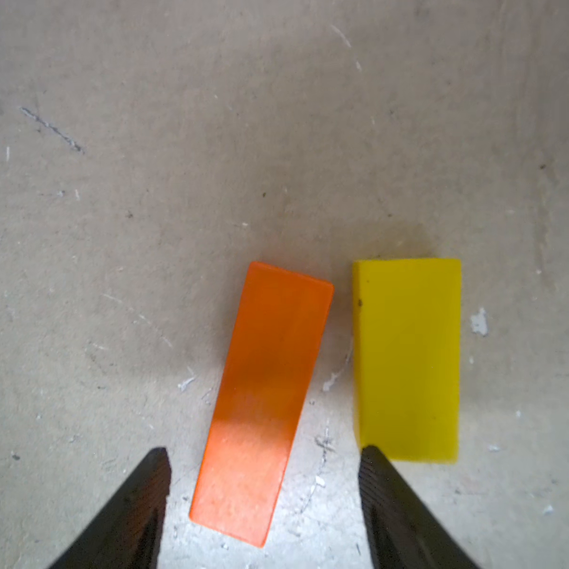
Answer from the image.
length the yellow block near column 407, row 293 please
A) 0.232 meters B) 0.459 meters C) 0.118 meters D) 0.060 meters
D
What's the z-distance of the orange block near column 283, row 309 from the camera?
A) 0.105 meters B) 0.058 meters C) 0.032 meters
A
